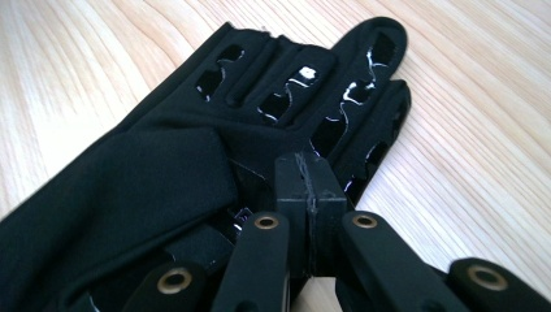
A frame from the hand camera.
the spot at (434, 56)-the spot at (78, 128) closer to camera ... the spot at (78, 128)
the spot at (52, 268) distance from lens ... 8 centimetres
sensor-to-spot at (359, 124) distance ... 11 centimetres
